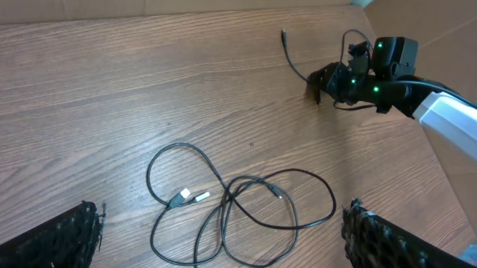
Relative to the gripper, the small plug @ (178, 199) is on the left.
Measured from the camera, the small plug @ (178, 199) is 46 centimeters away.
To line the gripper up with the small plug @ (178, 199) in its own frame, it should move 8 centimeters to the left and 25 centimeters down.
